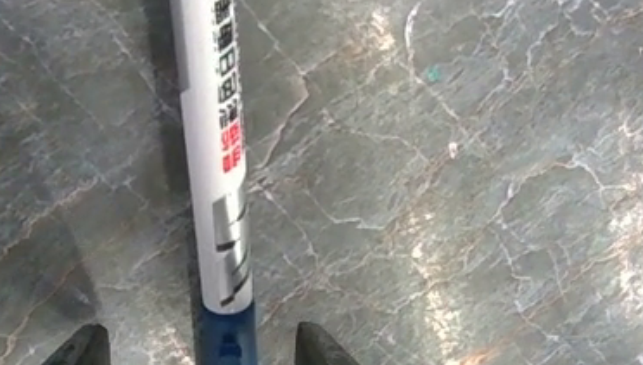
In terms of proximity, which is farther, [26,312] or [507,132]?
[507,132]

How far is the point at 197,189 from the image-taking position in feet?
0.44

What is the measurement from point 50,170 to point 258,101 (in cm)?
3.9

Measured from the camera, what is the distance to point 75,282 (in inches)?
5.54

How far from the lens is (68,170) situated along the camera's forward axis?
0.425 ft

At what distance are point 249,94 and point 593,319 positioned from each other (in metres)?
0.12

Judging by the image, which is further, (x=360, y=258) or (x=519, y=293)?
(x=519, y=293)

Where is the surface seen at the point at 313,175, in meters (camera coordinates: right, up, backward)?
(-0.002, 0.001, -0.150)

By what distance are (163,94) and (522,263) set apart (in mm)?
99

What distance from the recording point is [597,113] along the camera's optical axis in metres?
0.17

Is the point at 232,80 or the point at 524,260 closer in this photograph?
the point at 232,80

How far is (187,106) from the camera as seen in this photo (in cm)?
12.7

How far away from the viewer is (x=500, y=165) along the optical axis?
0.547 ft

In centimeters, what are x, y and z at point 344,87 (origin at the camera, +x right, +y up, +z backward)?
(0.4, 1.7, -14.3)

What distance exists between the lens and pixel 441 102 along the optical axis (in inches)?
6.03

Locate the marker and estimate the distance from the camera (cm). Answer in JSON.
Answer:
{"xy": [210, 90], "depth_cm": 12.4}

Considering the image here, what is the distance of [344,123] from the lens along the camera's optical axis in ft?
0.48

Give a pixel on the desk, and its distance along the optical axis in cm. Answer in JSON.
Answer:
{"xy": [590, 90], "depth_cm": 16.6}
